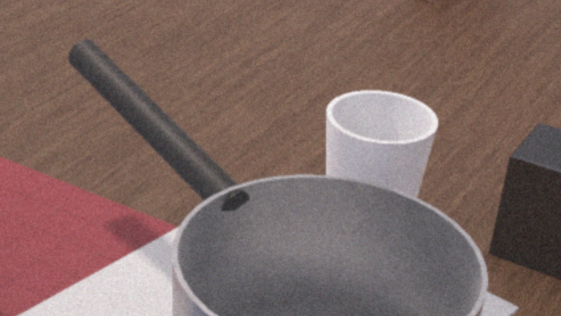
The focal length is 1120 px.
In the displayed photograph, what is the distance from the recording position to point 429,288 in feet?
2.20

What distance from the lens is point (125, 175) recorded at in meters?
2.65

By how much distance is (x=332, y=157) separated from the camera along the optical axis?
707mm

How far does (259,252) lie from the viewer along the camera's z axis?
69.1cm

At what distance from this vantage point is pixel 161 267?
0.74m

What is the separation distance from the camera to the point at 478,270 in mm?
612

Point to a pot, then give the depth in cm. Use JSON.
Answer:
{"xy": [308, 296], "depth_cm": 71.7}
